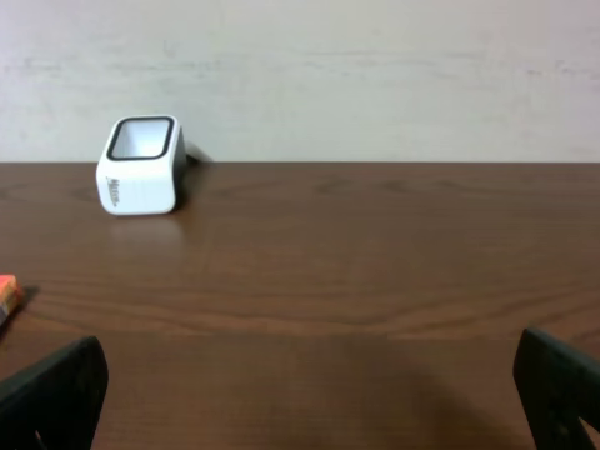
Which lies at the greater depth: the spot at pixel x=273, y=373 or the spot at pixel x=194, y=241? spot at pixel x=194, y=241
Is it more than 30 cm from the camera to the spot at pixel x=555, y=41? Yes
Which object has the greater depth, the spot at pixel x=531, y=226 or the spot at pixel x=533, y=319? spot at pixel x=531, y=226
